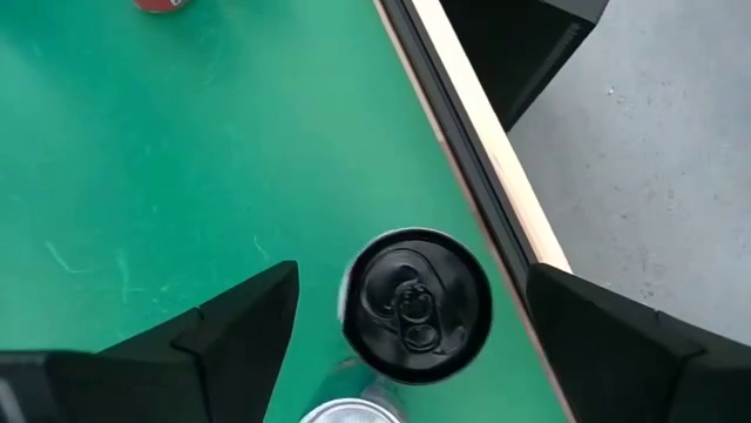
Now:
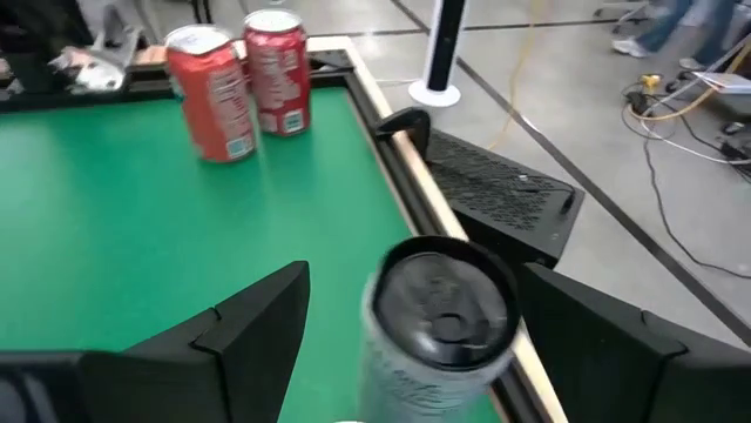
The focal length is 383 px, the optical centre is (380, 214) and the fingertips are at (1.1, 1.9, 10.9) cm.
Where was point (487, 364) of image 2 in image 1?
[452, 374]
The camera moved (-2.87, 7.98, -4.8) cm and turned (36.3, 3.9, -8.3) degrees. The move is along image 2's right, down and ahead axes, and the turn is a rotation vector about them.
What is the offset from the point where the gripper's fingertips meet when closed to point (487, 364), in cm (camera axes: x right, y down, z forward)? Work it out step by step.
Match in image 1: (452, 374)
Lens distortion: small
Without the rotation = (452, 374) rotated by (-36.3, -3.9, 8.3) degrees = (401, 862)
Parallax in y = 862 - 364 = 498 px
Pixels from centre = 862 - 214 = 648 px
Depth = (focal length × move down - pixels from centre × move ahead) / parallax = (383 × 7.98 - 648 × (-4.8)) / 498 = (3056.34 - (-3110.4)) / 498 = 6166.74 / 498 = 12.4 cm
Right of the camera = (x - centre x) × depth / focal length = (487 - 380) × 12.4 / 383 = 3.5 cm
Down from the camera = (y - centre y) × depth / focal length = (364 - 214) × 12.4 / 383 = 4.9 cm
From the fingertips = (right, down, depth) - fingertips = (3.5, 4.9, 12.4) - (1.1, 1.9, 10.9) = (2.4, 3.0, 1.5) cm
Between the fingers? no
